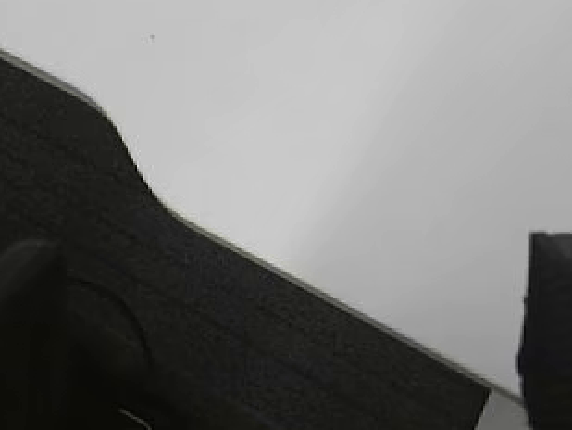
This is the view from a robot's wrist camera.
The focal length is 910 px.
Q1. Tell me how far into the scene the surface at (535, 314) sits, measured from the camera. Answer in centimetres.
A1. About 11.6 cm.

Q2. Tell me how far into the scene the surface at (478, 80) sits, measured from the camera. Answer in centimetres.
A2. About 33.8 cm.

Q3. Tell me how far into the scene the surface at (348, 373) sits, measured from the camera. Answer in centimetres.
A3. About 102.2 cm.

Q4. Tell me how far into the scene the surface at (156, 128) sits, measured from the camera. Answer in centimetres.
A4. About 33.5 cm.

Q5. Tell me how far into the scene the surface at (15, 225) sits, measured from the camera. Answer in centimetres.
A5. About 107.3 cm.

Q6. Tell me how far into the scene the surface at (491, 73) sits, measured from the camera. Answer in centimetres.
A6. About 33.8 cm.

